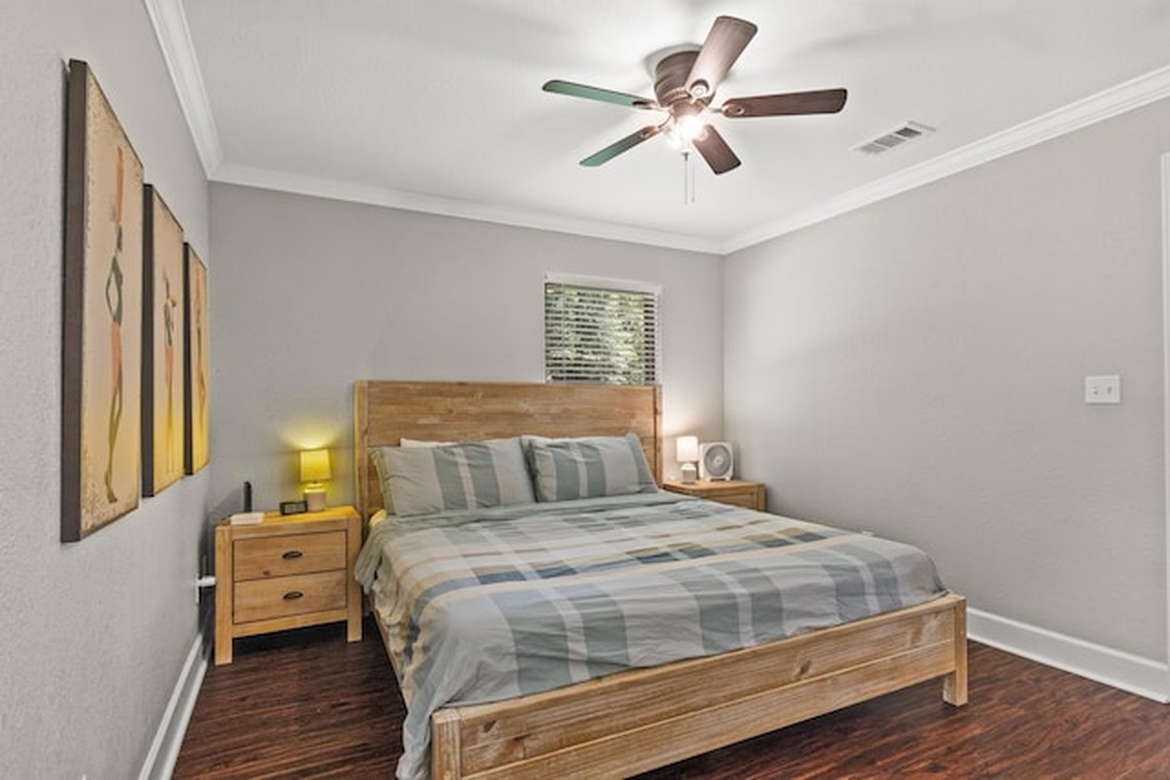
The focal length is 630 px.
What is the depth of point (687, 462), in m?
4.57
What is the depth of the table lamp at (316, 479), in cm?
339.1
